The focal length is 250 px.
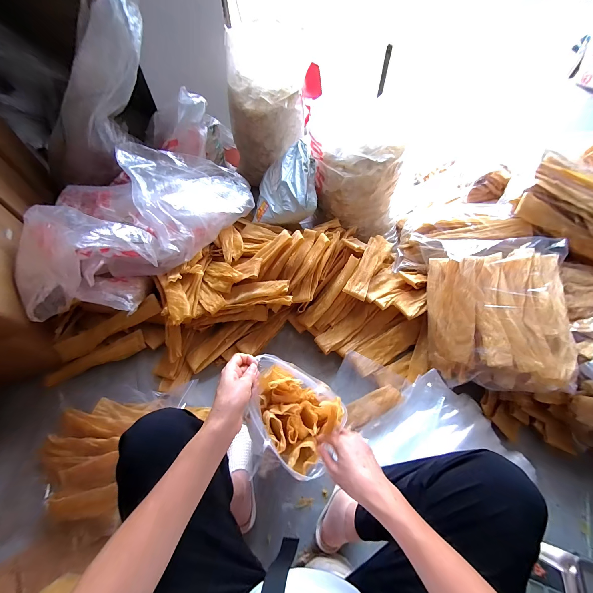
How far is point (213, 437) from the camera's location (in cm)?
32.8

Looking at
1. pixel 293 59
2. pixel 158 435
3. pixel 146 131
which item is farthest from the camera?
pixel 146 131

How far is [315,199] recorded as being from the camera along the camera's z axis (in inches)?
40.03

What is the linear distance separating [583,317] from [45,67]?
2.027m

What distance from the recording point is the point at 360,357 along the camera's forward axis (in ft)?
2.697

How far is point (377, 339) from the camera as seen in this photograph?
0.842m

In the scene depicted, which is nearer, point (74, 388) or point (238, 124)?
point (74, 388)

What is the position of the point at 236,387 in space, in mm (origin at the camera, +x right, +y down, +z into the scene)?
(-87, 131, 366)

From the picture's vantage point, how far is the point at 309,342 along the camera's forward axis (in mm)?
956

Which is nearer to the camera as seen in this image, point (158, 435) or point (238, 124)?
point (158, 435)

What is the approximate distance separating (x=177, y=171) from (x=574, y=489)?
1533 mm

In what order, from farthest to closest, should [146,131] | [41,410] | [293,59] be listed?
[146,131]
[293,59]
[41,410]

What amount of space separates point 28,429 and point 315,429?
36.85 inches

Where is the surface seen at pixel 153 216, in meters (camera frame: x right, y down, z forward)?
(-0.468, -0.262, 0.832)

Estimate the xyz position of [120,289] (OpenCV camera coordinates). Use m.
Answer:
(-0.561, -0.024, 0.812)

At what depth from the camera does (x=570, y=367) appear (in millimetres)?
610

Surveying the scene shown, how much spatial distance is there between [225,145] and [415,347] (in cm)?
125.1

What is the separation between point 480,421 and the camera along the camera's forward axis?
73.0cm

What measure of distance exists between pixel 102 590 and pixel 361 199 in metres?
1.114

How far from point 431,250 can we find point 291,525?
930 mm

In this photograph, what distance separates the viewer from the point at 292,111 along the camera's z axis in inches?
43.77

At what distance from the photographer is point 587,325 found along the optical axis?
0.719 meters

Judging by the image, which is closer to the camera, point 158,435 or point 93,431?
point 158,435
